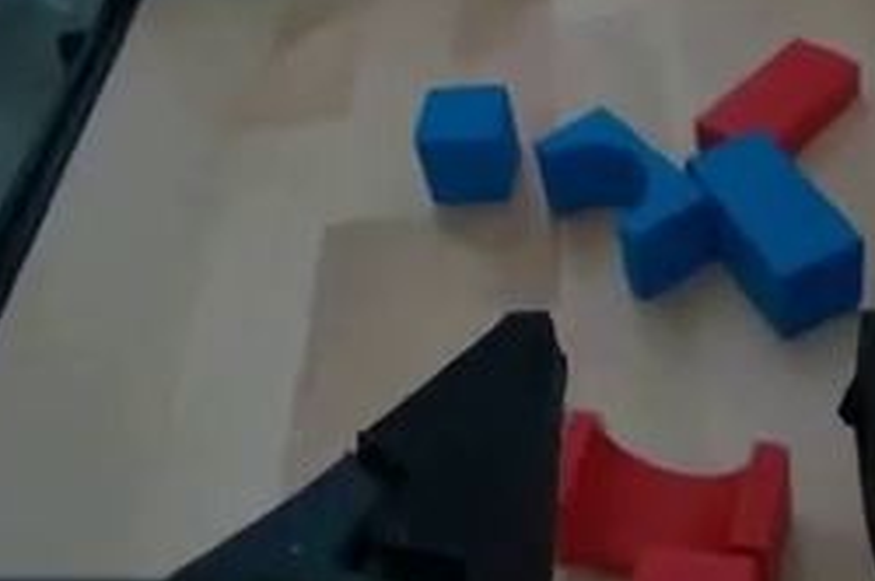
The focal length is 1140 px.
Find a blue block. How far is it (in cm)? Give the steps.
Location: (792, 246)
Edge pixels: (738, 139), (827, 318)
Span in the image = sqrt((827 - 738)^2 + (318 - 139)^2) = 200 px
Actual span: about 6.4 cm
Distance = focal length * actual span / span in the image = 1140 * 6.4 / 200 = 36.5 cm
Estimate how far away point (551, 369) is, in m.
0.09
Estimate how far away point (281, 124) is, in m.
0.47
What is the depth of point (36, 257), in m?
0.42
